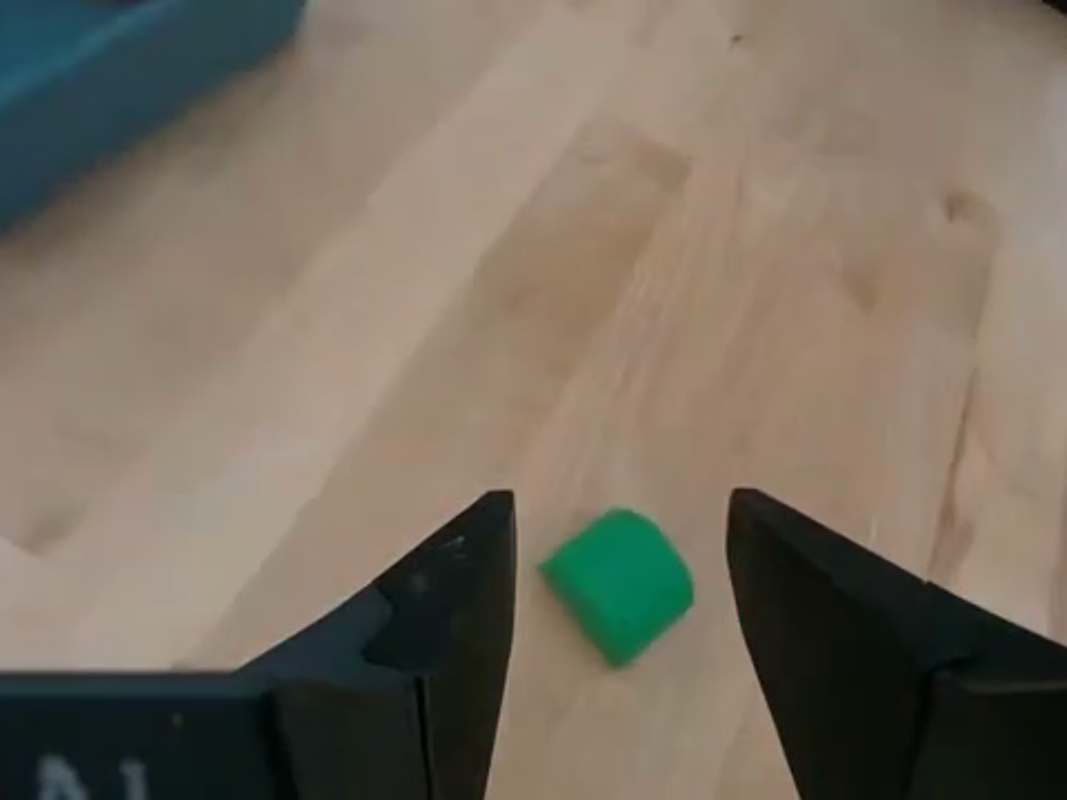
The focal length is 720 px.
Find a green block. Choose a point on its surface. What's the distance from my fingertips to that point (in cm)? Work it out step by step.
Where the fingertips would meet: pixel (617, 533), depth ≈ 11.0 cm
Green block: pixel (616, 574), depth ≈ 19.8 cm
Forward = object depth − fingertip depth = 19.8 − 11.0 = 8.8 cm
Right of the fingertips ≈ 0.8 cm
Down from the fingertips ≈ 2.7 cm
Distance = √(forward² + right² + down²) = √(8.8² + 0.8² + 2.7²) = 9.2 cm
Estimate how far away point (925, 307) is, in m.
0.298
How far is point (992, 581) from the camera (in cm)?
24.9
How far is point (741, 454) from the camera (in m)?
0.246
